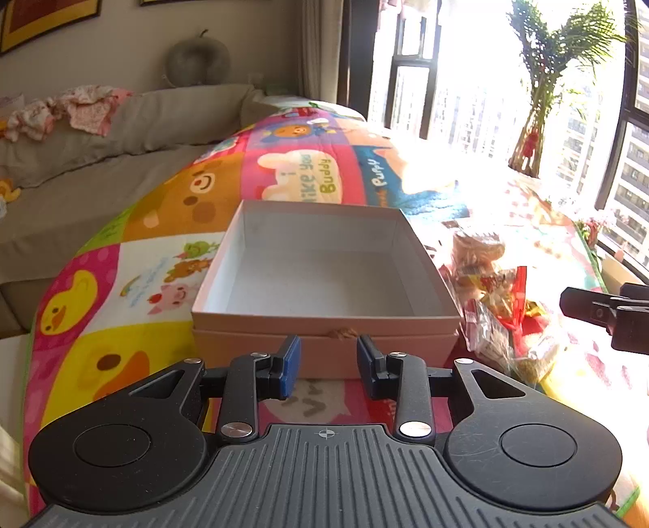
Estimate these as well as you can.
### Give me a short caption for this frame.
Gripper in front of an empty pink box on a cartoon-print cloth.

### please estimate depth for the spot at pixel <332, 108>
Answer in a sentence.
The spot at pixel <332, 108> has a depth from the camera of 88.3 centimetres.

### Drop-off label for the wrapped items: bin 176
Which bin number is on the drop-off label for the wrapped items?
The label says bin 176.

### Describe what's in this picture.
A black gripper faces an open, empty pink box on a colourful cartoon-animal cloth, with wrapped items to its right, a sofa behind and a plant by bright windows.

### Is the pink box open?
Yes, the pink box is open at the top.

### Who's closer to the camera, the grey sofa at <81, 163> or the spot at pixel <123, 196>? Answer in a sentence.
Of the grey sofa at <81, 163> and the spot at pixel <123, 196>, the camera is closer to the spot at pixel <123, 196>.

